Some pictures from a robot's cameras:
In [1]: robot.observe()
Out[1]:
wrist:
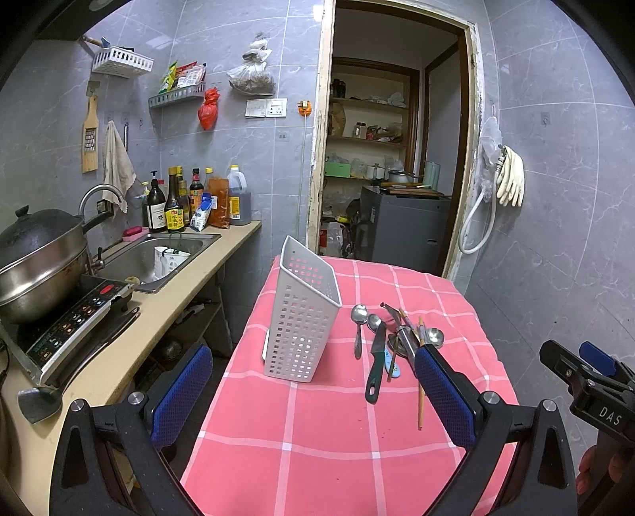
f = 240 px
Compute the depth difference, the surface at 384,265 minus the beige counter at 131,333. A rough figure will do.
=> Looks like 32 centimeters.
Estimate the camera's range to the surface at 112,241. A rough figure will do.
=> I'd estimate 72 centimeters.
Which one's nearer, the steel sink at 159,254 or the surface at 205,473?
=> The surface at 205,473 is nearer.
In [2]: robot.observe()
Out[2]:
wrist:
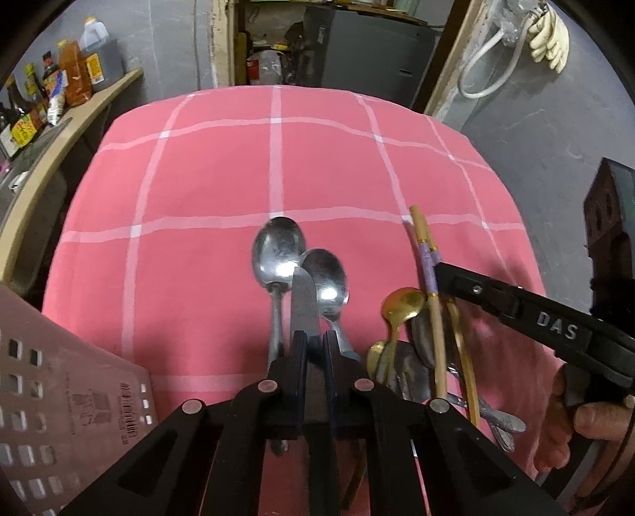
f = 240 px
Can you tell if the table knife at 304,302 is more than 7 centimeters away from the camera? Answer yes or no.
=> yes
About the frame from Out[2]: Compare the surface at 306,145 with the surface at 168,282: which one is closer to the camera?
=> The surface at 168,282 is closer to the camera.
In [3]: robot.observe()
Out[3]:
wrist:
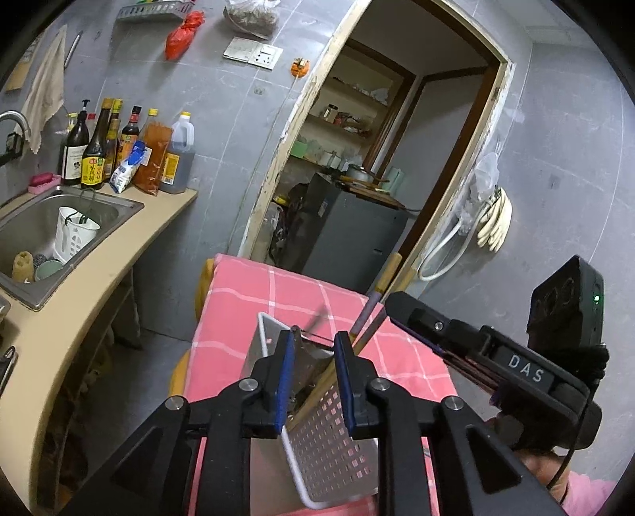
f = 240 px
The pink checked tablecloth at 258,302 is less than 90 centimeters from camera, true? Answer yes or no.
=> yes
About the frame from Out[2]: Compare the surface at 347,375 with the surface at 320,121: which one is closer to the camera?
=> The surface at 347,375 is the nearer one.
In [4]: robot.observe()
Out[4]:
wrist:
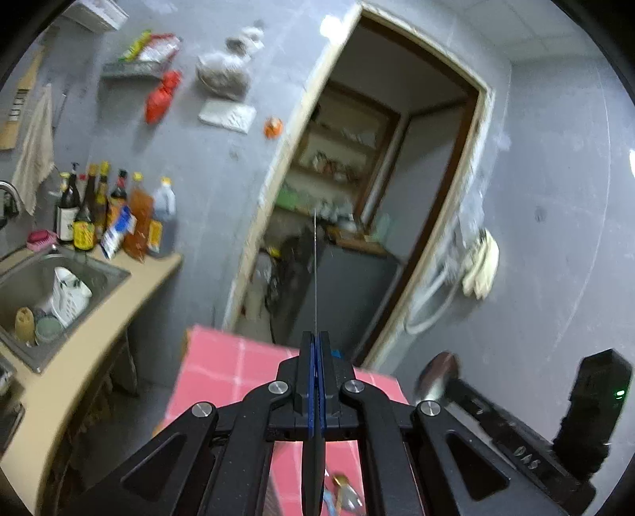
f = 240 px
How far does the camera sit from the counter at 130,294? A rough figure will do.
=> 47 centimeters or so.
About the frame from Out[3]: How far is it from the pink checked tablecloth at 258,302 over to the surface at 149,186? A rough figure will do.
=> Around 51 centimeters, point to point.
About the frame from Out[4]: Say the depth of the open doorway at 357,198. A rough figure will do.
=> I'd say 203 centimeters.
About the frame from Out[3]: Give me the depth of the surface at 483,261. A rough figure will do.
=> Somewhere near 81 centimeters.
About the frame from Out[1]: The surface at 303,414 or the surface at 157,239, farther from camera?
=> The surface at 157,239 is farther.
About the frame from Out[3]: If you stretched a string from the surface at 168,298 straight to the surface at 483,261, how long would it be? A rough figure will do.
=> Looks like 132 centimeters.
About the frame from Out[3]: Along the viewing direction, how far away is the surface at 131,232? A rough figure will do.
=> The camera is 39 centimeters from the surface at 131,232.
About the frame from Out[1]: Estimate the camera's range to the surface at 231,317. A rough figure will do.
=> Close to 128 centimeters.
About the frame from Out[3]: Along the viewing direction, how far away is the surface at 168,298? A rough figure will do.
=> About 91 centimeters from the camera.
